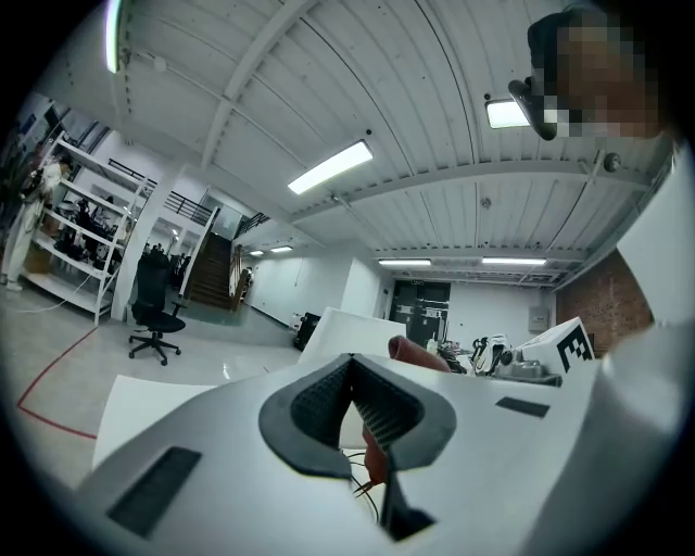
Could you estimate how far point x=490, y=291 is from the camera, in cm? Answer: Roughly 325.9 centimetres.
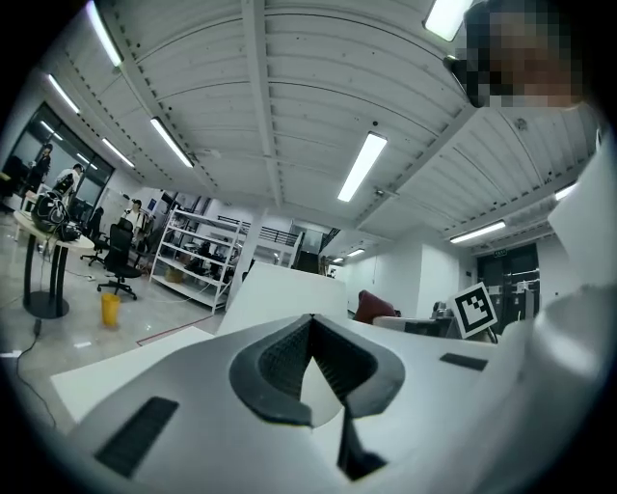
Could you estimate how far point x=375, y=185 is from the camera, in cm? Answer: Roughly 201.2 centimetres.
